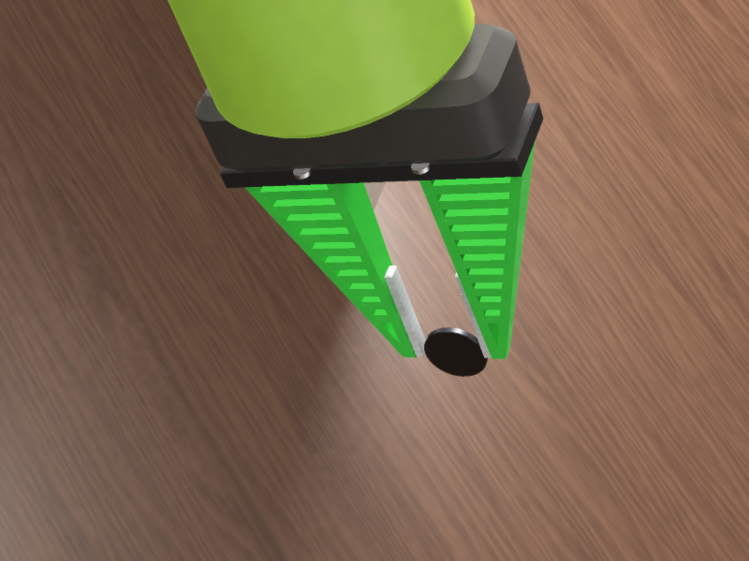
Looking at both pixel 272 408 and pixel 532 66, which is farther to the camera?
pixel 532 66

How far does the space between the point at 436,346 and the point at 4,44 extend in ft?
3.76

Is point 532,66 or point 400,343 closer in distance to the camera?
point 400,343

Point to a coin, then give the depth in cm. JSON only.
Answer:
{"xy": [455, 352], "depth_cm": 43.5}

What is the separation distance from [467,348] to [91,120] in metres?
1.09

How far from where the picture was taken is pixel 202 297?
1399 millimetres

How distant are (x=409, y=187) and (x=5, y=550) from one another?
1.782ft

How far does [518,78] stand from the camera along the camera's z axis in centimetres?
36.3

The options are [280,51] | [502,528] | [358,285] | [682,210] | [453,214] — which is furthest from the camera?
[682,210]

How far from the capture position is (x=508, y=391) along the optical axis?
1422 mm

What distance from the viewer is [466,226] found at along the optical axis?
15.49 inches

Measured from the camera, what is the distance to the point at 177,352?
1367mm

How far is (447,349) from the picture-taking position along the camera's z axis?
1.429ft

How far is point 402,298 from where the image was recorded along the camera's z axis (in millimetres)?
425

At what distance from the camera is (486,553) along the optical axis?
1.34 m

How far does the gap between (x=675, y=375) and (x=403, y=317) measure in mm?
1085

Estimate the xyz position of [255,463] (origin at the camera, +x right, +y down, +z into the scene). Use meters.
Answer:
(-0.109, 0.167, 1.334)

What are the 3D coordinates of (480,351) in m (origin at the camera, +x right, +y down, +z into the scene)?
(0.031, 0.021, 0.431)
